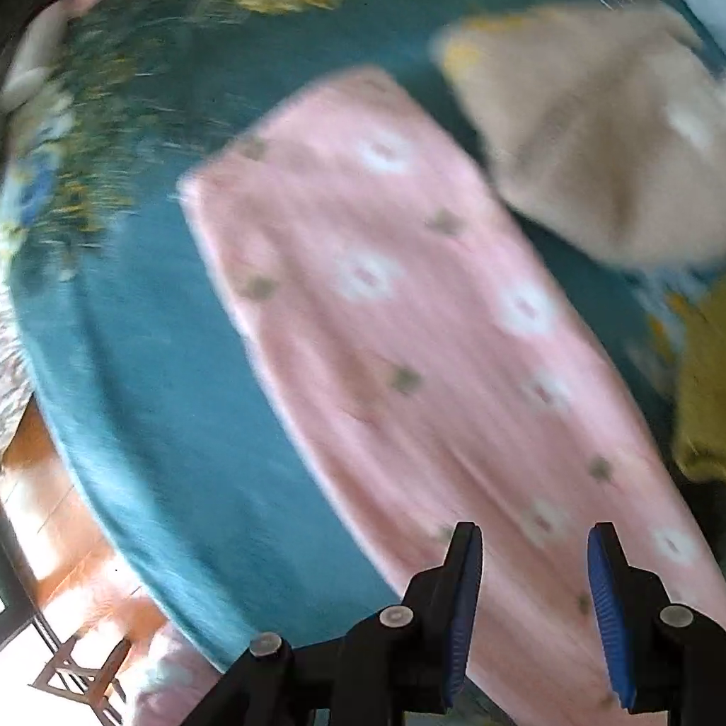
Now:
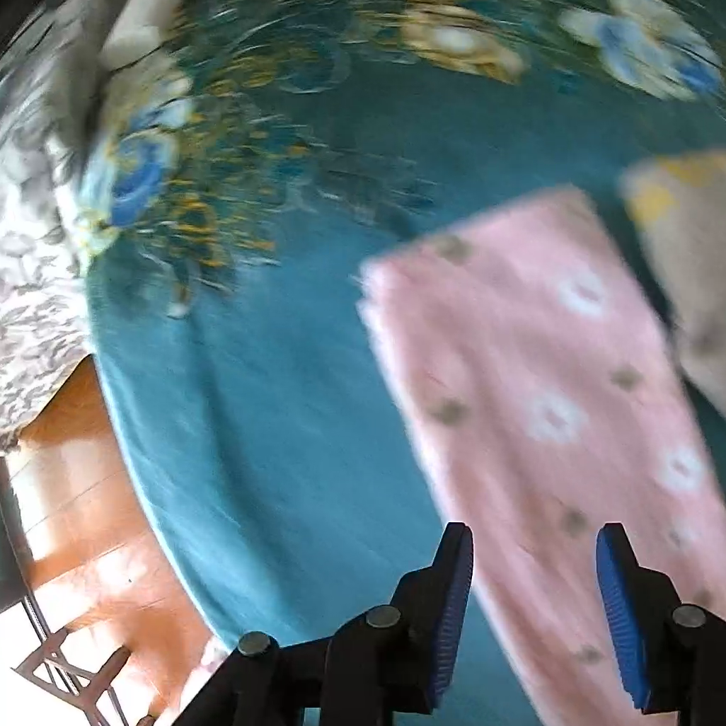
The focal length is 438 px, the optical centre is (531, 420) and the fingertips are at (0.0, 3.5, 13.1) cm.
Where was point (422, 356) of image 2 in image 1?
[231, 245]
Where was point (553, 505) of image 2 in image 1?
[377, 364]
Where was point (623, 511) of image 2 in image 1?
[465, 365]
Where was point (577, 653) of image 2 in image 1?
[434, 534]
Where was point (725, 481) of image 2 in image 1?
[598, 323]
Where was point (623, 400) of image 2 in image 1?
[443, 246]
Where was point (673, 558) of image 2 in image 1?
[544, 417]
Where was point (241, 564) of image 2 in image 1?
[125, 478]
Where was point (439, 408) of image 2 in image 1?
[248, 287]
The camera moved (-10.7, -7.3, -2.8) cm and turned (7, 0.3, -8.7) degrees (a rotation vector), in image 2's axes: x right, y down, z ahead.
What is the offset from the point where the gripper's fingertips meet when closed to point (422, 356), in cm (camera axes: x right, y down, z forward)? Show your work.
In image 1: (231, 245)
Lens distortion: too large to triangulate
Estimated depth ~ 25.9 cm
Right of the camera ~ -6.6 cm
Down from the camera ~ -3.9 cm
From the fingertips = (right, down, depth) - fingertips = (-6.6, -3.9, 25.9) - (0.0, 3.5, 13.1) = (-6.6, -7.4, 12.8) cm
Is that point where the fingertips would close? no
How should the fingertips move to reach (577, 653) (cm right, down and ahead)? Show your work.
In image 1: (434, 534)
Lens distortion: large, but it has little effect on this depth
With the camera's turn undone = (434, 534) rotated by (-7, -0.3, 8.7) degrees = (407, 576)
Parallax in x = 407 - 577 = -170 px
Pixels from centre = 407 - 531 = -124 px
Depth = (focal length * move right - pixels from centre * move ahead) / parallax = (438 * (-10.7) - (-124) * (-2.8)) / (-170) = (-4686.6 - 347.2) / (-170) = -5033.8 / (-170) = 29.6 cm
Right of the camera ~ 3.5 cm
Down from the camera ~ 17.6 cm
From the fingertips = (right, down, depth) - fingertips = (3.5, 17.6, 29.6) - (0.0, 3.5, 13.1) = (3.5, 14.1, 16.5) cm
Is that point where the fingertips would close? no
